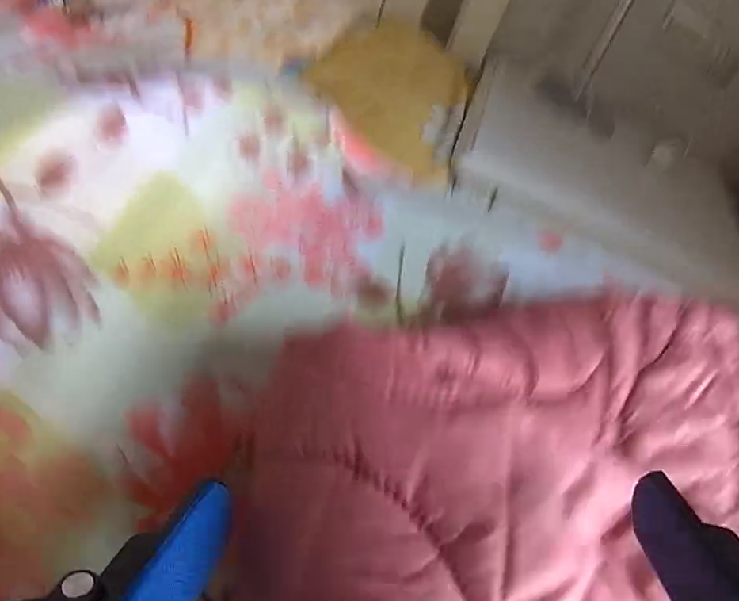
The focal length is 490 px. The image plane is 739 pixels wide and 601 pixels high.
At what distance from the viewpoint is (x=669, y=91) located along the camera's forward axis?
2.398ft

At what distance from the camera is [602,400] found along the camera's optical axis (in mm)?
166

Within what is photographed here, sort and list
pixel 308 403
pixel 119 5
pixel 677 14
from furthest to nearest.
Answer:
pixel 677 14 > pixel 119 5 > pixel 308 403

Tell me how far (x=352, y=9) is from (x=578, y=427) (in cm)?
74.5

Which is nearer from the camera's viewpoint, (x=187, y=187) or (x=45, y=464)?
(x=45, y=464)

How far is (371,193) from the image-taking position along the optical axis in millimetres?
252

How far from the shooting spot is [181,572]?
83mm

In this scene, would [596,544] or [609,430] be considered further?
[609,430]

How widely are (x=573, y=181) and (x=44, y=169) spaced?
585 millimetres

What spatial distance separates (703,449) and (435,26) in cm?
81.9

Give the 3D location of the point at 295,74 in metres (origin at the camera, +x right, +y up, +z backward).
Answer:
(-0.103, 0.296, -0.591)

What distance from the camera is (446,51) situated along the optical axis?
2.544ft

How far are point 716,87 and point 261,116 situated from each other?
88.4 centimetres

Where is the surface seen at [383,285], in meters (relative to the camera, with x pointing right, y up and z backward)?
(0.006, 0.007, -0.217)

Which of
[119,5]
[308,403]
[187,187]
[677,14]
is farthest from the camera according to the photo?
[677,14]

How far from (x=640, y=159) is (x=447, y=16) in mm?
413

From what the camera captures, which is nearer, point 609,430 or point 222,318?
point 609,430

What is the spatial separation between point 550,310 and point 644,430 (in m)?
0.063

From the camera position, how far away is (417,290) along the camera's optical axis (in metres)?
0.219

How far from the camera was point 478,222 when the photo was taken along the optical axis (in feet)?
0.846

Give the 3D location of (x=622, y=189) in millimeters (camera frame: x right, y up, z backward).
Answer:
(350, 165, -613)

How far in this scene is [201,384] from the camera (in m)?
0.170

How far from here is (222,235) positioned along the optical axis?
0.664 ft
